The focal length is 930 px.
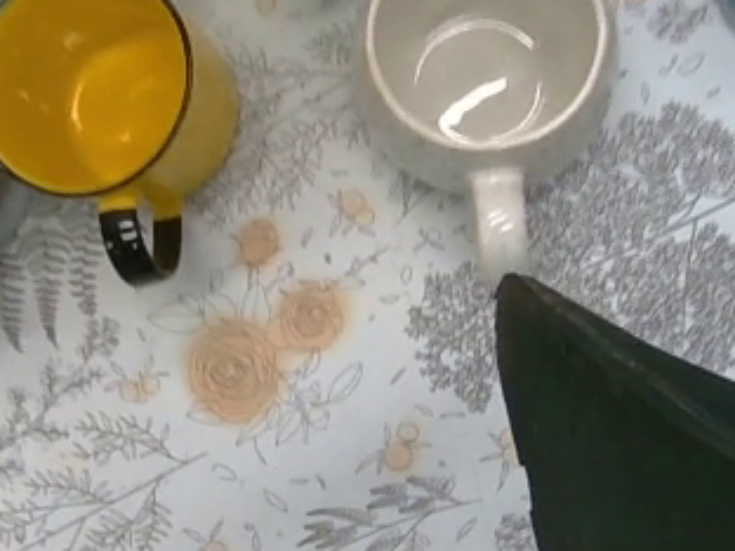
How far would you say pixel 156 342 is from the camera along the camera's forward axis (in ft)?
1.334

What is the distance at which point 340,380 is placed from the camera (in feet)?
1.309

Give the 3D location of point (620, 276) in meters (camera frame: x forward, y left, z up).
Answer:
(0.388, -0.100, 0.001)

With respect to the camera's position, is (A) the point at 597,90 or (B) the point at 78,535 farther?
(B) the point at 78,535

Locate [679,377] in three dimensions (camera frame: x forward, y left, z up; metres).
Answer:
(0.106, -0.033, -0.011)

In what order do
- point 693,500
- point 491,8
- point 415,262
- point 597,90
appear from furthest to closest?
point 415,262, point 491,8, point 597,90, point 693,500

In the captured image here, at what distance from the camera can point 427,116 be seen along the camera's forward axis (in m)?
0.389

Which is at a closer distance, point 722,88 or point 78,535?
point 722,88

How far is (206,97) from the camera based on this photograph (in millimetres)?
339

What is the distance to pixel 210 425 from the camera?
405 mm

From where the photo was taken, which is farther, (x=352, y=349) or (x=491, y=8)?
(x=352, y=349)

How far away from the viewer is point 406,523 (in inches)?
15.63

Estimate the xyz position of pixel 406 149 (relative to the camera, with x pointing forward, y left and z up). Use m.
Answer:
(0.329, -0.013, 0.045)

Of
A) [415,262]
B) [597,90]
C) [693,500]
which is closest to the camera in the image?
[693,500]

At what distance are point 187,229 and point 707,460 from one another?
1.103ft

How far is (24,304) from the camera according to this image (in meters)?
0.412

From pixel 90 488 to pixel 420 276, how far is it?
0.173 metres

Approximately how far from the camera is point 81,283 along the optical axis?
41.0 centimetres

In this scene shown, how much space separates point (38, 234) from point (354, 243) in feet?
0.478

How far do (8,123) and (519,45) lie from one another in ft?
0.682

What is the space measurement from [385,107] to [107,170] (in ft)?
0.478

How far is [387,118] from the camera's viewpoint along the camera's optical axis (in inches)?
12.59

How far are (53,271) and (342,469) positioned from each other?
0.156 m
